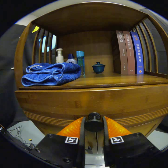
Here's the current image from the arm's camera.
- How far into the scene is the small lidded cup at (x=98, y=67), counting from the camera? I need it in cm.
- 37.1 cm
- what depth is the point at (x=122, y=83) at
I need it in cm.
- 14.4 cm
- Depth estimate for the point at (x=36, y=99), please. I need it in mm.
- 162 mm
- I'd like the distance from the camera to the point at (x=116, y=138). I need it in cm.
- 5.6 cm
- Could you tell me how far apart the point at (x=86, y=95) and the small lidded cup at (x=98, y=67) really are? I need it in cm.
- 26.8 cm
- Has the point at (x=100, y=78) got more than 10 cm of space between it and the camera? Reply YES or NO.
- YES
